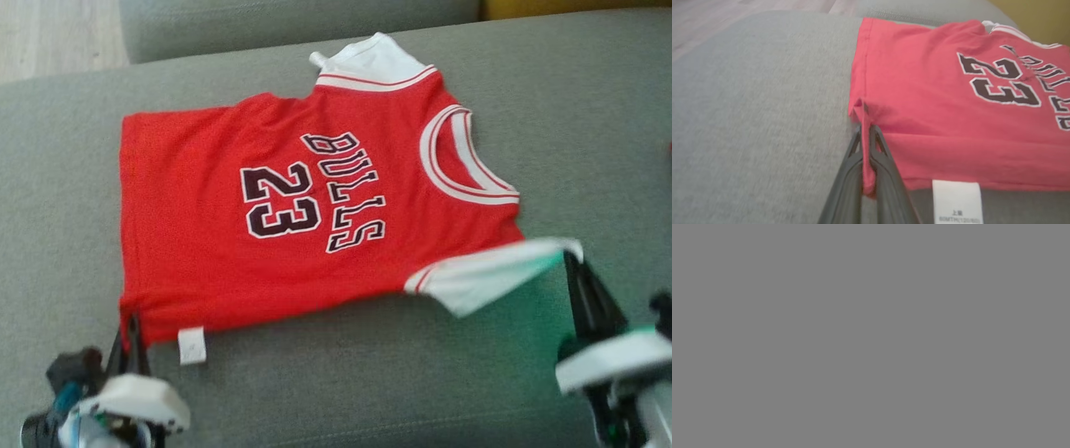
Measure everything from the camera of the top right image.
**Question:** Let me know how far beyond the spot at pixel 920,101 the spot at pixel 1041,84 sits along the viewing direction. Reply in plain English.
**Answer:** The front-to-back separation from the spot at pixel 920,101 back to the spot at pixel 1041,84 is 4.3 cm.

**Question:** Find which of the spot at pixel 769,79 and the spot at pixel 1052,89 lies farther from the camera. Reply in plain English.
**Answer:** Given the spot at pixel 769,79 and the spot at pixel 1052,89, the farther one from the lens is the spot at pixel 1052,89.

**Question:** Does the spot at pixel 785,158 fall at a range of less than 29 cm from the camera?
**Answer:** yep

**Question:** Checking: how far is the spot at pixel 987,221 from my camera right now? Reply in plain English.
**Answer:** The spot at pixel 987,221 has a depth from the camera of 11.8 cm.

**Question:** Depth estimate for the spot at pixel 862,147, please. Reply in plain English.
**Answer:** The distance from the camera to the spot at pixel 862,147 is 8.3 cm.

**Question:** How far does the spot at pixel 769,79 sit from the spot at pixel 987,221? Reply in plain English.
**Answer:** As the crow flies, the spot at pixel 987,221 to the spot at pixel 769,79 is 23.1 cm.

